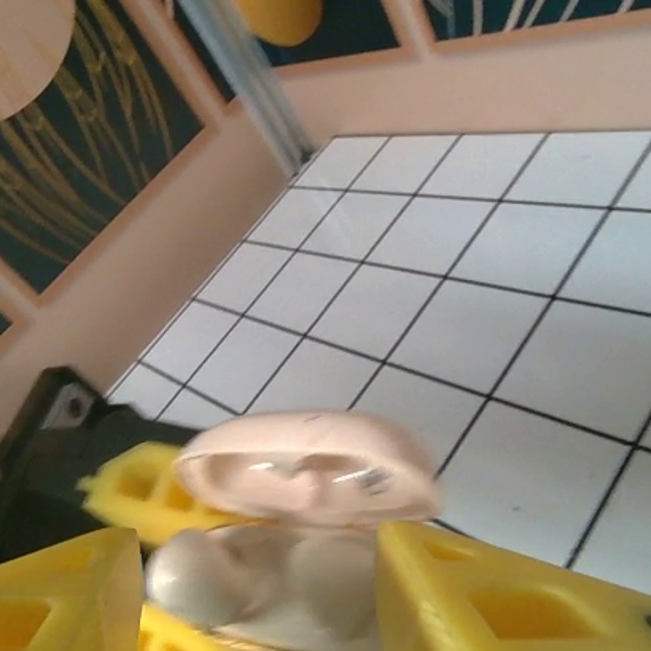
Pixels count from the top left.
Query: Along the image's horizontal, which way should someone push the earbud at pixel x=198, y=581 to move it toward the lid, left or right? Answer in JSON.
Result: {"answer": "right"}
Query: Horizontally speaking, is the earbud at pixel x=198, y=581 between the lid and the left edge of the image? Answer in JSON.
Result: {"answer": "yes"}
